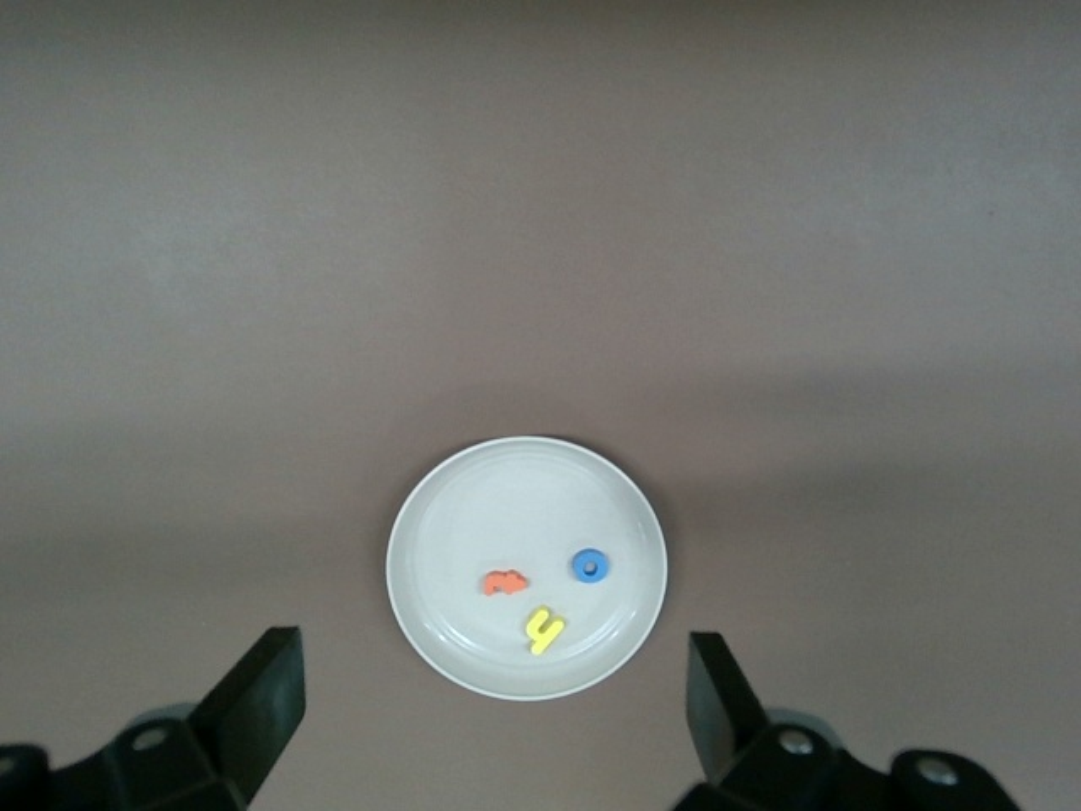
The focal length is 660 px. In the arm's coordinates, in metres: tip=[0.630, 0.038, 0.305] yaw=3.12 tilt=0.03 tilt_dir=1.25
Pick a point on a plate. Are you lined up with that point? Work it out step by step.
Plate: pixel (527, 536)
Spot straight below the gripper: (527, 437)
Error right in the image ≈ -0.001 m
Error up in the image ≈ -0.078 m
Image right, in the arm's axes = (cos(yaw), sin(yaw)) = (cos(3.12), sin(3.12)) = (-1.000, 0.022)
Image up, in the arm's axes = (-sin(yaw), cos(yaw)) = (-0.022, -1.000)
Move = error right × image right + error up × image up = -0.001 × (-1.000, 0.022) + (-0.078) × (-0.022, -1.000) = (0.003, 0.078) m
Goal = tip + move = (0.630, 0.038) + (0.003, 0.078) = (0.633, 0.116) m
Length of the move = √(0.003² + 0.078²) = 0.078 m
Lined up (within 0.02 m)? 0.078 ≥ 0.02, so no
